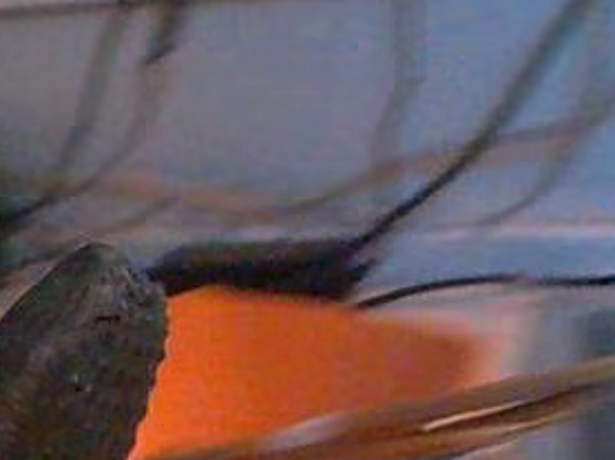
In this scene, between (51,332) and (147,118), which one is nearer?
(51,332)

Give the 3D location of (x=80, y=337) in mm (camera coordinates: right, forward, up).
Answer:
(-20, 82, -10)

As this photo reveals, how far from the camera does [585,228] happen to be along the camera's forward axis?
1.839 feet

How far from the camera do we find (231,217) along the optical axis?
24.55 inches

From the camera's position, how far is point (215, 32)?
1.940 ft

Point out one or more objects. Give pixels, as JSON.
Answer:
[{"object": "orange plastic bowl", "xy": [237, 419]}]

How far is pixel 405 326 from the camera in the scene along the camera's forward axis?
0.350 metres

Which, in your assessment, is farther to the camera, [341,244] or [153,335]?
[341,244]

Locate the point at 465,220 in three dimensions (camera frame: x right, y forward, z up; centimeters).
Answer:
(10.5, 58.5, 0.7)

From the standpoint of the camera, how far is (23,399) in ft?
0.236

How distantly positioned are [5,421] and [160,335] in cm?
3.3

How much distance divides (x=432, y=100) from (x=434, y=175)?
0.048 meters

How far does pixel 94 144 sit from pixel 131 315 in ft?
1.884

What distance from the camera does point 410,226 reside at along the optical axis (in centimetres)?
59.2

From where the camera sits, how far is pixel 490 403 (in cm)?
24.0

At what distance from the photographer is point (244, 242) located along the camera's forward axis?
0.614 meters

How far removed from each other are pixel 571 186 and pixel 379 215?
124 mm
